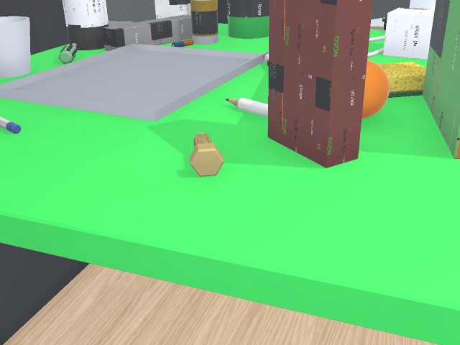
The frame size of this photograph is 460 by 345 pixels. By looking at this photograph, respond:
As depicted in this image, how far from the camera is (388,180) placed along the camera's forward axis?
41.2 centimetres

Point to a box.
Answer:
(148, 32)

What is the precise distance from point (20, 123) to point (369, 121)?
38.1cm

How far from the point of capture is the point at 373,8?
5.337m

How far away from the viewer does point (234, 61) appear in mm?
799

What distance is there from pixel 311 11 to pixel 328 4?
21mm

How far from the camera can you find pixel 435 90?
0.545 metres

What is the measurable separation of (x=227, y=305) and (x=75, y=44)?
72.5 cm

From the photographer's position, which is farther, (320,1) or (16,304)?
(16,304)

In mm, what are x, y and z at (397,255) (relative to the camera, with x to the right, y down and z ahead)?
(105, 52, 316)

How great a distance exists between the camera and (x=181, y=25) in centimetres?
97.6

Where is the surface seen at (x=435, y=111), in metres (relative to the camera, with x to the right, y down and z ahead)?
(0.218, -0.064, 0.535)

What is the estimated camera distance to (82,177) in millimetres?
428

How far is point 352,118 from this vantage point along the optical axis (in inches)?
16.89

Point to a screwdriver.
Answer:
(67,53)

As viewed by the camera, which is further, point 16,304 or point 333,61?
point 16,304

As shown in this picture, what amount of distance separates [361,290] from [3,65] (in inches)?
25.37

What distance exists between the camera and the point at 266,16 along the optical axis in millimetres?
982
